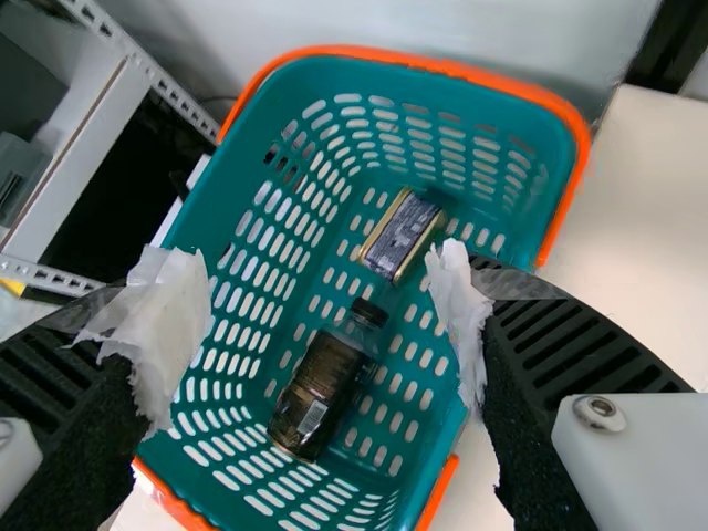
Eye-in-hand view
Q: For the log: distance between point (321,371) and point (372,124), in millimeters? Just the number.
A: 252
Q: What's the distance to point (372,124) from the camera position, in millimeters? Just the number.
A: 442
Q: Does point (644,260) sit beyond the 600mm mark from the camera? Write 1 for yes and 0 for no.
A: 0
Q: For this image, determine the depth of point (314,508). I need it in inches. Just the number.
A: 14.1
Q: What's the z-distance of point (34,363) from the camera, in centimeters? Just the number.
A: 8.4
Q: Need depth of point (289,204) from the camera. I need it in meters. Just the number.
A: 0.444
